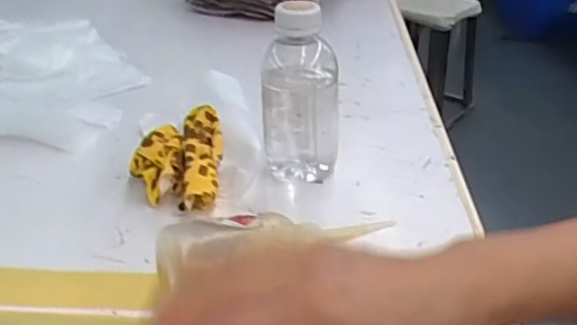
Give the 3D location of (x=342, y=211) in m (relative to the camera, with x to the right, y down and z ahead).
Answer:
(0.047, 0.043, 0.536)

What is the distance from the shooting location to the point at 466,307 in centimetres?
28.3

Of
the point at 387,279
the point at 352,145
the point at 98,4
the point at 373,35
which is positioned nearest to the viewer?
the point at 387,279

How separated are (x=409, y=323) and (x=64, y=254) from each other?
0.344 m

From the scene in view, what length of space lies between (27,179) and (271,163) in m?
0.228

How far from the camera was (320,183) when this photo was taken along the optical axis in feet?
1.885

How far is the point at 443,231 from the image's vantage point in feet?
1.631

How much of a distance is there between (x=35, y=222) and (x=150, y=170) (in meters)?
0.112

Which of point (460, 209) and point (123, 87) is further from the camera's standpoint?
point (123, 87)

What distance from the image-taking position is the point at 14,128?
622 millimetres

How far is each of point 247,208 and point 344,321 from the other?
283mm

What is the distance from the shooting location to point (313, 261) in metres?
0.285

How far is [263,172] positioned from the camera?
0.594 meters

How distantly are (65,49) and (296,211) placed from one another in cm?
47.7

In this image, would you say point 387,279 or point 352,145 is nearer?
point 387,279

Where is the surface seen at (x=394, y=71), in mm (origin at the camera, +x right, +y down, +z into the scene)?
(142, -121, 817)

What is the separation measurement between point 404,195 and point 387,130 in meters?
0.124

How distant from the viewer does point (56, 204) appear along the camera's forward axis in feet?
1.825

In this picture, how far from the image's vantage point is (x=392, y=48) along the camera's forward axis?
0.881 metres

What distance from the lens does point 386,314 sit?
27.0 centimetres

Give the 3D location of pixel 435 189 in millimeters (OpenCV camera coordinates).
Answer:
(135, 25, 566)

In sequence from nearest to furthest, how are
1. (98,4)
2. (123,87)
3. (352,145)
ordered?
(352,145) < (123,87) < (98,4)

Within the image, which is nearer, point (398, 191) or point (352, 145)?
point (398, 191)
